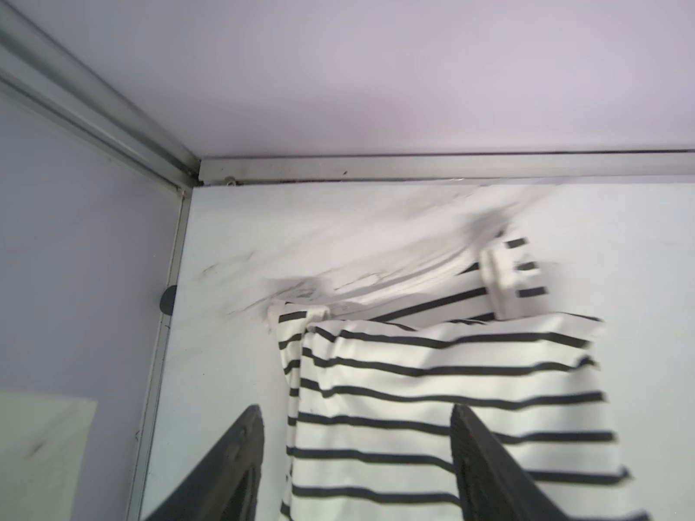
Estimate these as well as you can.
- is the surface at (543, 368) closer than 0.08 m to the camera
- no
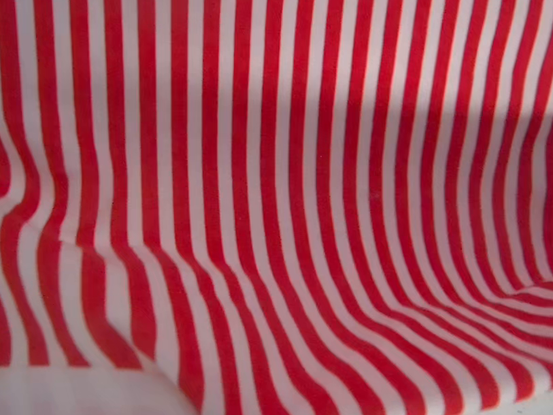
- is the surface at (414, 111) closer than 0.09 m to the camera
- no
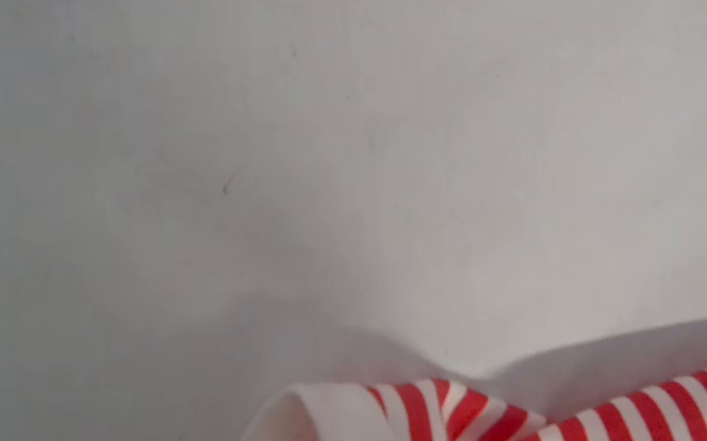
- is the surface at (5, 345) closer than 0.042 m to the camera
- no
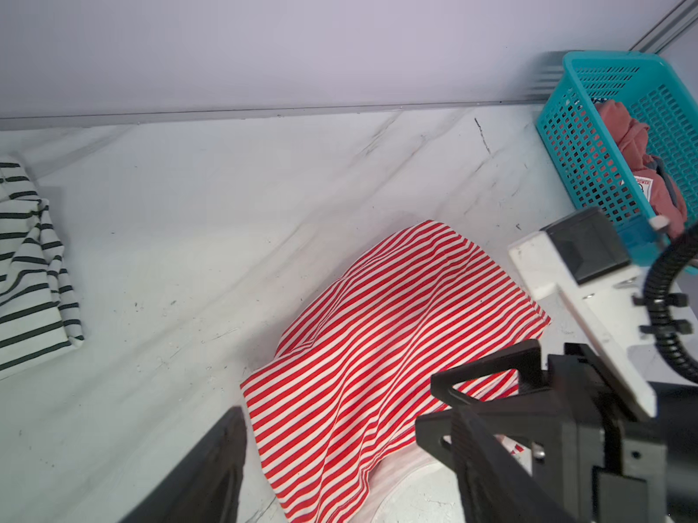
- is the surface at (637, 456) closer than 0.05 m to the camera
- no
